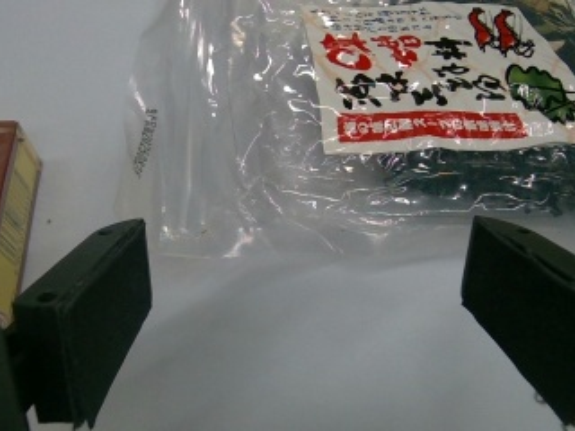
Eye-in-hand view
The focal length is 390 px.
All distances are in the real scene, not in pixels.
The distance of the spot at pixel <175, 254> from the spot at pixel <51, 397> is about 0.079 m.
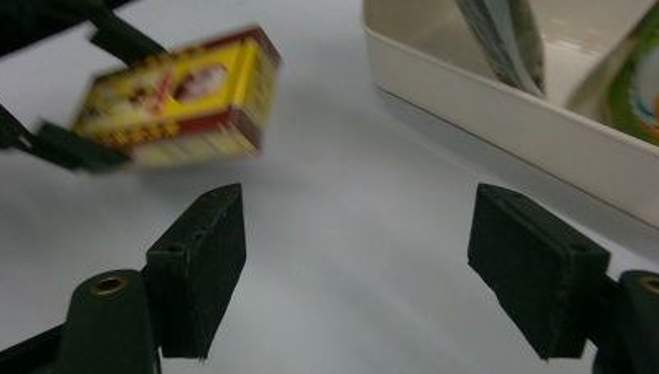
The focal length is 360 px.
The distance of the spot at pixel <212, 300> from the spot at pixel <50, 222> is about 0.214 m.
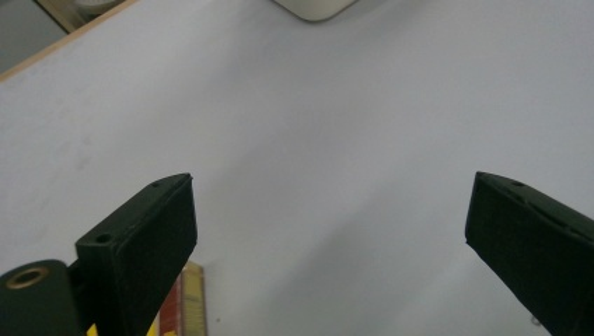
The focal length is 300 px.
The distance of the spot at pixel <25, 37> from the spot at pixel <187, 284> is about 1.351 m.
